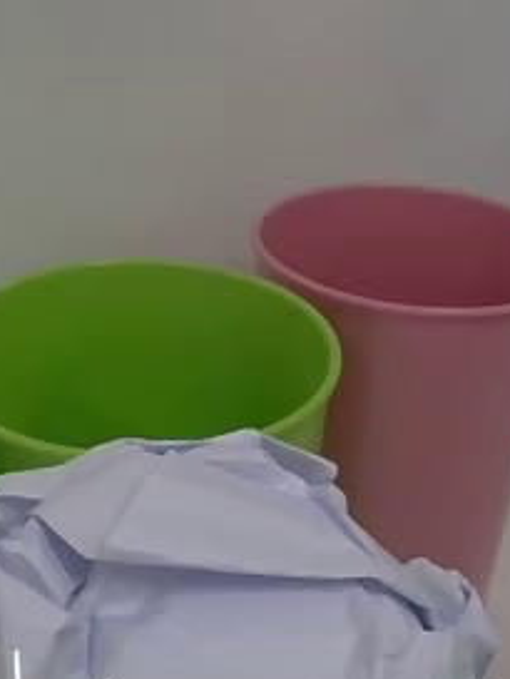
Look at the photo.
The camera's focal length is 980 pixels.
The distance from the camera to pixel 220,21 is 21.9 in.
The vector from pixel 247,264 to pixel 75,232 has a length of 5.6 in.
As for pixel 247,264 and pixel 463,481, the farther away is pixel 247,264.
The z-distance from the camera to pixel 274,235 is 21.1 in.
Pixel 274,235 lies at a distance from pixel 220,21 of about 5.0 in.
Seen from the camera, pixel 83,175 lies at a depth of 20.9 in.
